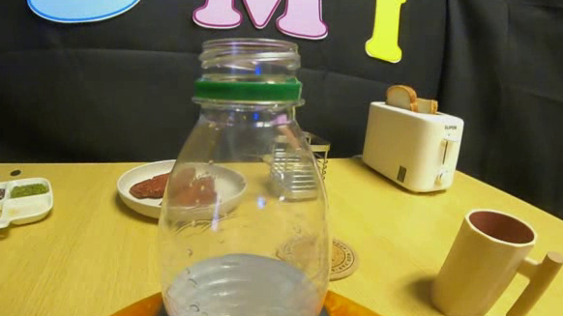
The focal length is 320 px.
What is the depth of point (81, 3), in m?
0.507
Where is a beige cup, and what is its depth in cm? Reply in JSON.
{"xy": [457, 287], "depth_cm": 22.4}
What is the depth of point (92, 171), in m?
0.546
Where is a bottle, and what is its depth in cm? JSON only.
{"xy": [242, 221], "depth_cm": 8.7}
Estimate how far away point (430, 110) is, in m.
0.582
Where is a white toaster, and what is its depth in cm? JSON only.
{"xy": [414, 139], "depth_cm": 54.0}
